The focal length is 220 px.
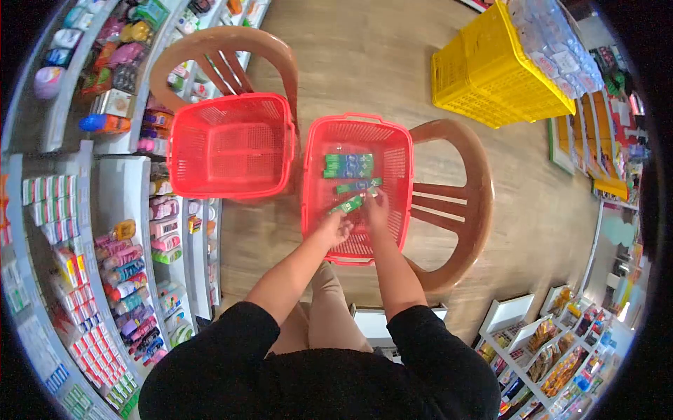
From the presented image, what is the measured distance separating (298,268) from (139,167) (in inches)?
21.77

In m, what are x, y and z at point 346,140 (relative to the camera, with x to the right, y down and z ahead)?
(0.067, -0.236, 0.720)

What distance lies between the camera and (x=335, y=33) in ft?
3.15

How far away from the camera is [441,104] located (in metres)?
1.07

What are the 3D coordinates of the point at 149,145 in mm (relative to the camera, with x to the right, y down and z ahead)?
(-545, -194, 477)

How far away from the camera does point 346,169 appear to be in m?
0.73

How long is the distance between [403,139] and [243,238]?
96.7 cm

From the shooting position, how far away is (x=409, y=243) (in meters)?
1.26

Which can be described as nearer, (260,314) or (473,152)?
(260,314)

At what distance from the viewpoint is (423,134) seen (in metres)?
0.50

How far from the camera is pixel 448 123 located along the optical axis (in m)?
0.41

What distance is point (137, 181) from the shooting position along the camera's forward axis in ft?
1.49

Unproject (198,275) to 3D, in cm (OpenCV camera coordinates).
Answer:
(-66.1, 34.5, 93.1)

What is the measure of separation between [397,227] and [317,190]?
304mm

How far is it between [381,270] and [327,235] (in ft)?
0.51

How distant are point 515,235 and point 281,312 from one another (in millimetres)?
1783

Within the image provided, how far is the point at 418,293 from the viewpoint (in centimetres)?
39.5

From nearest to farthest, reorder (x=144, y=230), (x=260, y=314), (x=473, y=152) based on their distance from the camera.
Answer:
(x=260, y=314) < (x=473, y=152) < (x=144, y=230)

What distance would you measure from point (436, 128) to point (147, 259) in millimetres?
921

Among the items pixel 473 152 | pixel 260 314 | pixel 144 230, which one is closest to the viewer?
pixel 260 314

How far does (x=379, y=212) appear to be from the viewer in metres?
0.58
